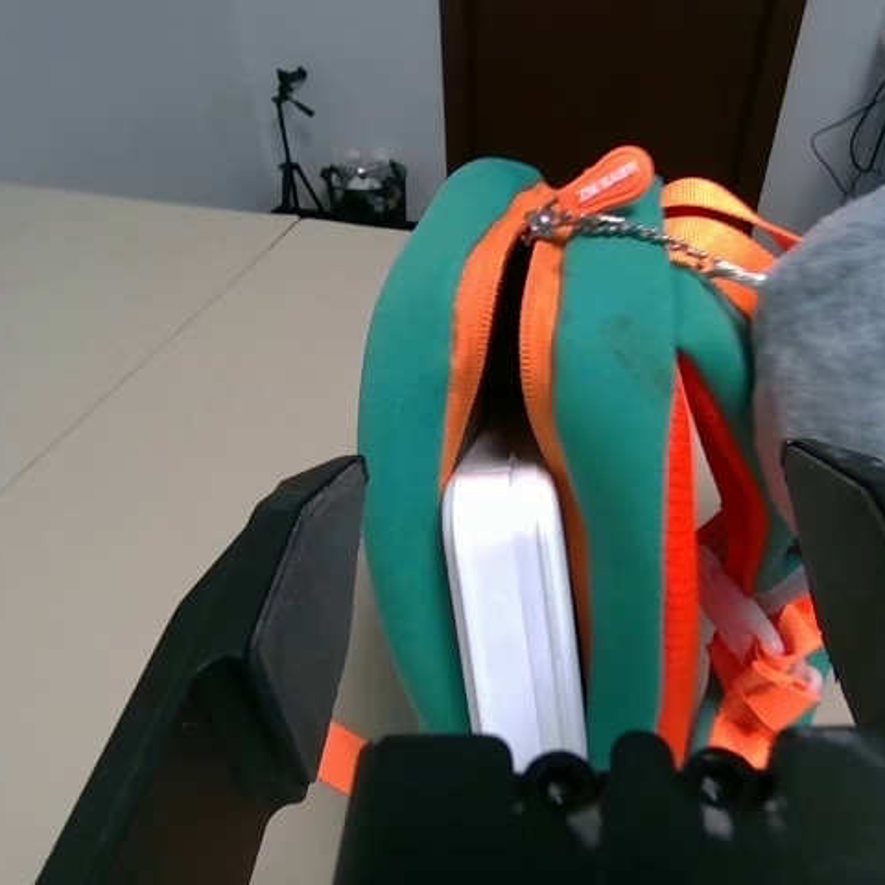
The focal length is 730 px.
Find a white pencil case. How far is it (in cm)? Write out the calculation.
Location: (513, 589)
Edge pixels: (454, 613), (570, 597)
Size in the image = √((570 - 454)² + (613 - 597)²) = 117 px
True size ≈ 2.7 cm
Depth = focal length × true size / size in the image = 730 × 2.7 / 117 = 16.8 cm
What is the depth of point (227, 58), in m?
2.114
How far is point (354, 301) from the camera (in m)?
0.636
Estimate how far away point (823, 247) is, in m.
0.161
